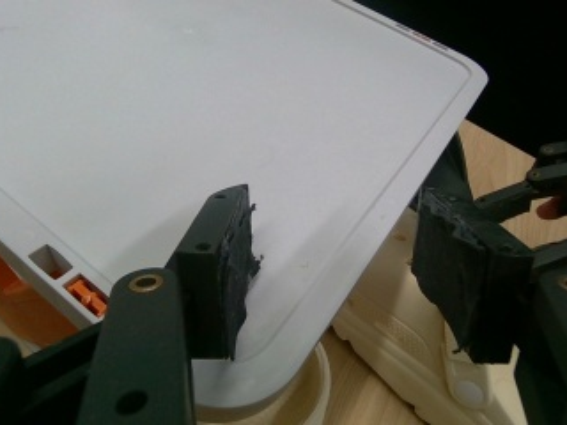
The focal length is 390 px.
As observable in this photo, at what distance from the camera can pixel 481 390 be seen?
0.734ft

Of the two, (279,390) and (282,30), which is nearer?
(279,390)

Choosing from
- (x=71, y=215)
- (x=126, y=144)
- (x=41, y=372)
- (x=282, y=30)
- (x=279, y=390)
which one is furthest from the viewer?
(x=282, y=30)

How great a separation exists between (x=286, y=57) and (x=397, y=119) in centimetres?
6.3

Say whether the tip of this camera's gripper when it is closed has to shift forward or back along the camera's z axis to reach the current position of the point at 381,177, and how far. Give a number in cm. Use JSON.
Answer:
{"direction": "forward", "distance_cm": 3.2}

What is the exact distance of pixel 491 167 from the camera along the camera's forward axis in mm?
472

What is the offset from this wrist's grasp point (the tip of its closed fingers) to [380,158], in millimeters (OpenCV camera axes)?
(25, -23, 40)

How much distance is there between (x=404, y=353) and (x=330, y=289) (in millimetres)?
175

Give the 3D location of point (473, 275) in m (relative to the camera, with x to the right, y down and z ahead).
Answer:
(0.037, 0.012, 0.074)

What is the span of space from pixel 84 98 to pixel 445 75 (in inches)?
7.07

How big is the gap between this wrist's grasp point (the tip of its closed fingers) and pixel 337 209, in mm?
19

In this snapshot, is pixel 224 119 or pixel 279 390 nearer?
pixel 279 390

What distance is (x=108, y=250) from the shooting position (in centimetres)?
10.4

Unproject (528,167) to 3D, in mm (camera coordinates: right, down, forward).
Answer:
(323, -59, 492)

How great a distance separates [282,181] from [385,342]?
0.172 m

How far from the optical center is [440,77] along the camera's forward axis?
20.8 centimetres

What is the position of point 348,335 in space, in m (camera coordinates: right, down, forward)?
(0.047, 0.088, 0.274)

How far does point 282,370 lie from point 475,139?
0.512m

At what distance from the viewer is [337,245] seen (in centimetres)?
11.9

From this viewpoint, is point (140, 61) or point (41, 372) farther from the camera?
point (140, 61)

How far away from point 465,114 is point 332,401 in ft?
0.636

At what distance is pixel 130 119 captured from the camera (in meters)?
0.140

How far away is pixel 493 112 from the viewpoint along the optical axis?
2.267 ft

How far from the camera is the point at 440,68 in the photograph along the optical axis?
0.214 meters

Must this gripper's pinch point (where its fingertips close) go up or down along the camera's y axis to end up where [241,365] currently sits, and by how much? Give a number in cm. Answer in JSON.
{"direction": "down", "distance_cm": 3.2}

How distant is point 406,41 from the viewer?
0.229 meters

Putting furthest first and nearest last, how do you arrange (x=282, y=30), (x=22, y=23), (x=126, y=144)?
(x=282, y=30) → (x=22, y=23) → (x=126, y=144)
